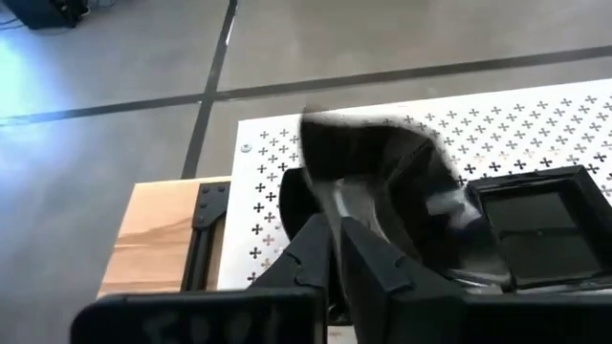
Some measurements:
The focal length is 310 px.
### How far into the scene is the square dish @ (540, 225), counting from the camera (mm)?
about 164 mm

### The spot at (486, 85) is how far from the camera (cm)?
about 154 cm

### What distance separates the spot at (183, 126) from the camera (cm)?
about 168 cm

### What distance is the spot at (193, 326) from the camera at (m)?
about 0.04 m

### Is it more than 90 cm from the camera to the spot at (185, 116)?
yes

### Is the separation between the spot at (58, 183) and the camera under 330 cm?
yes

